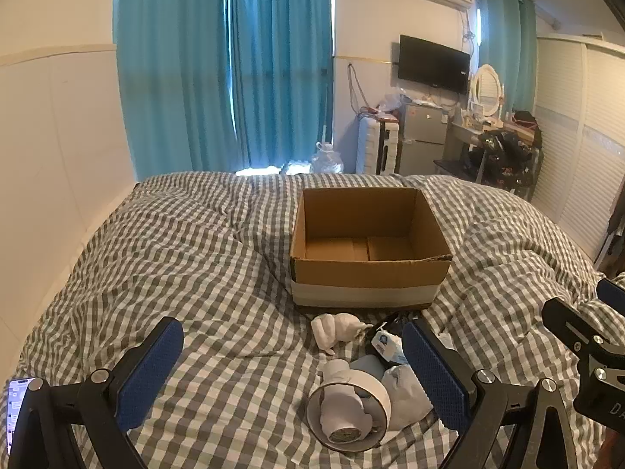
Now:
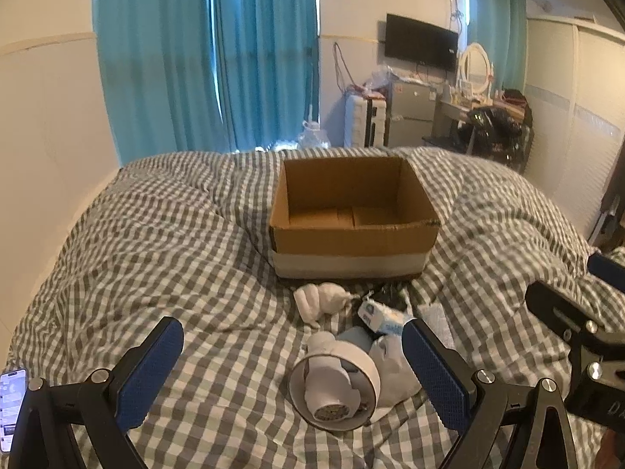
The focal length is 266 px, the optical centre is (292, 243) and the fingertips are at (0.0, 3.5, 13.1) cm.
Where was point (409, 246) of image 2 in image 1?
[422, 279]
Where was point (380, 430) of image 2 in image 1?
[388, 452]
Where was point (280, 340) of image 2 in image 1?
[297, 367]
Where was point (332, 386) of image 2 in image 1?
[346, 411]
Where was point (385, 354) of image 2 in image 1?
[397, 383]
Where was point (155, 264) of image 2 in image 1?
[177, 289]
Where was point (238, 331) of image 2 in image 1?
[259, 358]
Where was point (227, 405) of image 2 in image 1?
[250, 428]
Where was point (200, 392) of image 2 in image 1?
[224, 415]
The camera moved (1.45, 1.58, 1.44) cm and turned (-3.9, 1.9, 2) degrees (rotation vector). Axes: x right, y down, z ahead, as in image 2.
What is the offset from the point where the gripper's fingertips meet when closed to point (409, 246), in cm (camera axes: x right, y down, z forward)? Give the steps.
In image 1: (422, 279)
Lens distortion: too large to triangulate
Depth ~ 31.5 cm
Right of the camera ~ 14.9 cm
Down from the camera ~ 0.4 cm
From the fingertips = (right, down, depth) - fingertips = (14.9, 0.4, 31.5) - (0.0, 3.5, 13.1) = (14.9, -3.1, 18.4) cm
Between the fingers? no
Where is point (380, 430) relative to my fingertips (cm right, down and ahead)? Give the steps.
In image 1: (388, 452)
Lens distortion: too large to triangulate
Depth ~ 19.3 cm
Right of the camera ~ 8.1 cm
Down from the camera ~ 17.4 cm
From the fingertips = (right, down, depth) - fingertips = (8.1, 17.4, 19.3) - (0.0, 3.5, 13.1) = (8.1, 13.9, 6.2) cm
Between the fingers? no
